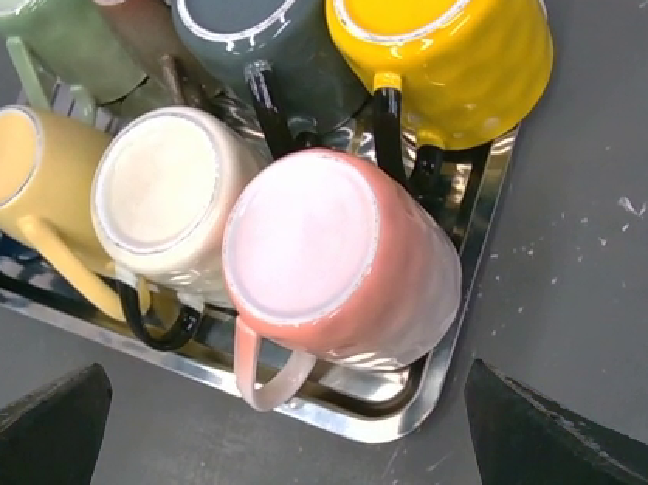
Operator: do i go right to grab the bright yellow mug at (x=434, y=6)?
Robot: yes
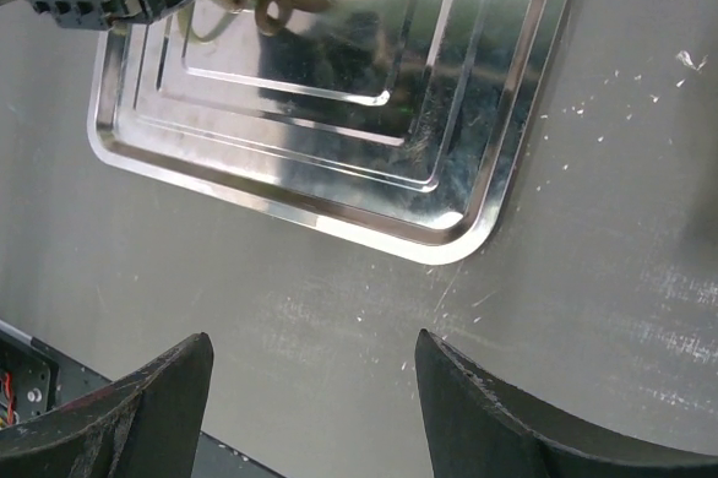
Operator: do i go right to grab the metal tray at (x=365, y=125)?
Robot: yes
